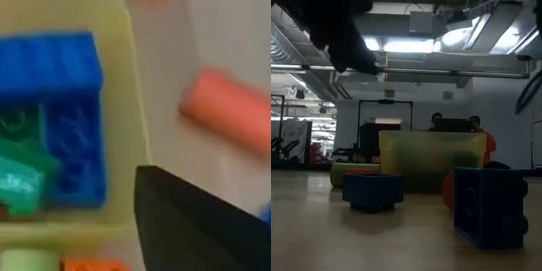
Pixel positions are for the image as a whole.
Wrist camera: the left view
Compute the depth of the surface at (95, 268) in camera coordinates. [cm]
24.1 cm

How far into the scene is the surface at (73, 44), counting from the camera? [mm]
263 mm

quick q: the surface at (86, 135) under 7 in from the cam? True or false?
false

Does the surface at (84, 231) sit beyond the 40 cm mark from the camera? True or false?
false

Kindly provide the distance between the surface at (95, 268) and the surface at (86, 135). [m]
0.068 m

